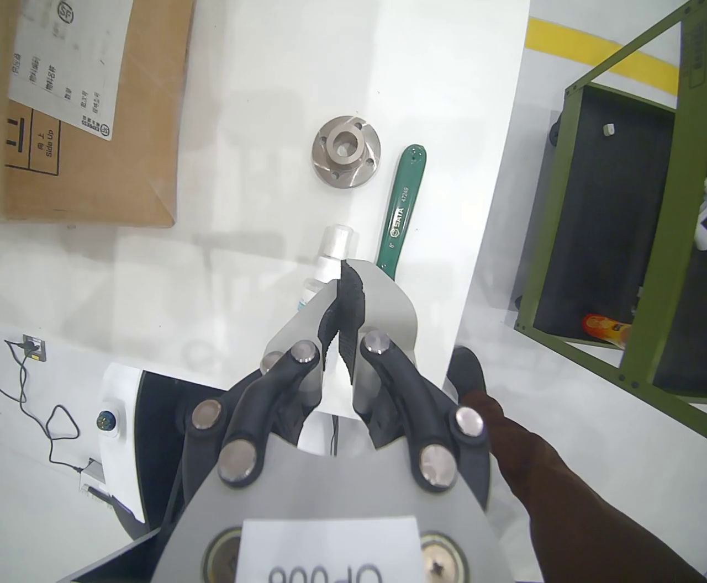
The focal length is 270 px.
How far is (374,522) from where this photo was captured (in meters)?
0.049

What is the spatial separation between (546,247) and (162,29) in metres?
0.826

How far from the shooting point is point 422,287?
0.769 feet

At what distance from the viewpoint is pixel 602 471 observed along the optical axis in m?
0.858

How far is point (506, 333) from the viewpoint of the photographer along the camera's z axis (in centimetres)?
83.1

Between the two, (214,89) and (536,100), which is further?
(536,100)

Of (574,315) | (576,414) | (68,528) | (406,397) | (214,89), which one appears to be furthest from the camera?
(68,528)

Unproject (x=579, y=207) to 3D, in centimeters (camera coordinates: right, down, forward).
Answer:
(62.3, -19.7, 63.7)

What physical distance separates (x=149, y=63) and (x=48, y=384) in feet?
4.732

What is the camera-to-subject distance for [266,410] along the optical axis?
0.227 ft

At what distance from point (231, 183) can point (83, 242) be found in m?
0.170

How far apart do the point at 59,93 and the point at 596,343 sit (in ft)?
3.443

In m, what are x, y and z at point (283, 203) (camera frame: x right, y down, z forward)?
(-0.051, -0.071, 0.236)

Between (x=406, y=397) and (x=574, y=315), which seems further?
(x=574, y=315)

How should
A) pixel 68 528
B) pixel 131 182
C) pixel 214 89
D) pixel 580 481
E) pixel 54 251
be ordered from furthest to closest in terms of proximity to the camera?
pixel 68 528 > pixel 580 481 > pixel 54 251 > pixel 214 89 > pixel 131 182

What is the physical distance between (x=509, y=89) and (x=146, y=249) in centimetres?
35.8

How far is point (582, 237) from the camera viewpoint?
0.646m

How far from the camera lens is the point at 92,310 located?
0.270 metres

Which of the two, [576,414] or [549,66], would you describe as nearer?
[549,66]

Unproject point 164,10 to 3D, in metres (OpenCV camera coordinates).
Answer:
(-0.136, -0.215, 0.187)

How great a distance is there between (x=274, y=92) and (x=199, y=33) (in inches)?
3.54

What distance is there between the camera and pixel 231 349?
0.261 m

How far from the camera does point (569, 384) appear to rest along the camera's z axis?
83.4 cm
